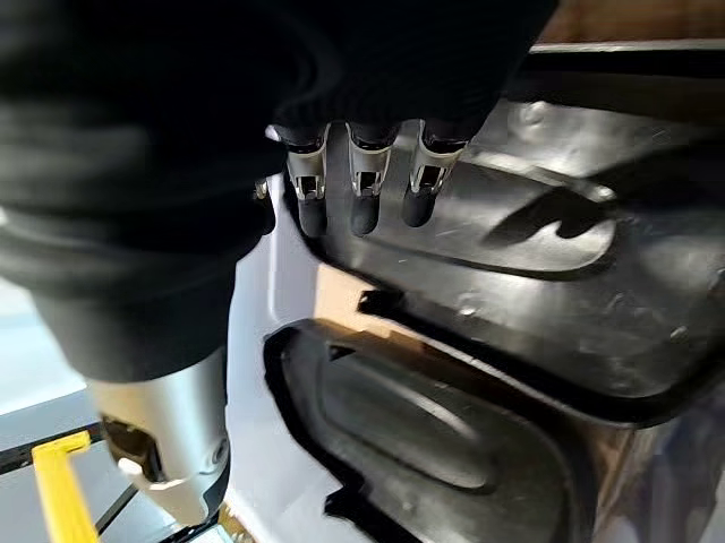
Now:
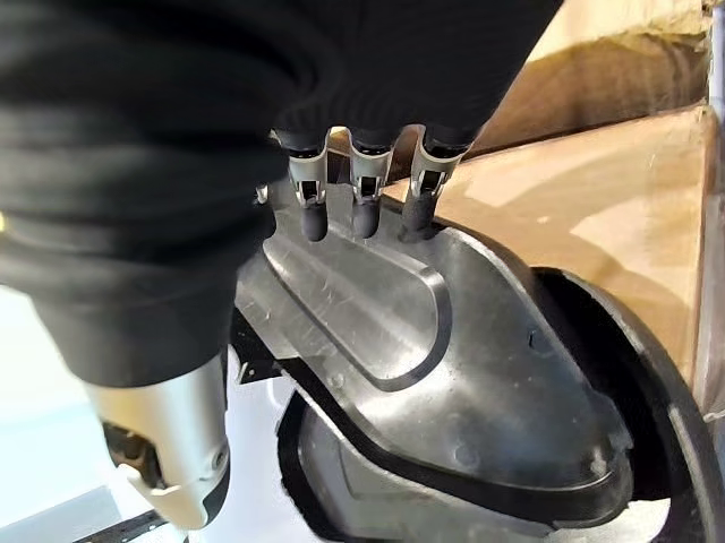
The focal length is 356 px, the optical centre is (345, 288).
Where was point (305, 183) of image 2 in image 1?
on the gripper
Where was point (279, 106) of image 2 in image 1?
on the gripper
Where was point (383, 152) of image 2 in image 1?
on the gripper
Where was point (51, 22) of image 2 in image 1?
on the gripper
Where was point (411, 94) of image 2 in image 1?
on the gripper
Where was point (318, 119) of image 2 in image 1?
on the gripper
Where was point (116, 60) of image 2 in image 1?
on the gripper
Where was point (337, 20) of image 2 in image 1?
on the gripper
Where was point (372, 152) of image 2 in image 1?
on the gripper
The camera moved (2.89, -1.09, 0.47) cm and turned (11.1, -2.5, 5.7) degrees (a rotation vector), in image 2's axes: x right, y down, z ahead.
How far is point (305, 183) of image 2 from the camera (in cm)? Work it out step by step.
Same point in image 1: it moves with the camera, so can't triangulate
Depth by eye ≈ 15.6 cm
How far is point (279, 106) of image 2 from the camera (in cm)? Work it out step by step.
Same point in image 1: it moves with the camera, so can't triangulate
Depth by eye ≈ 5.7 cm
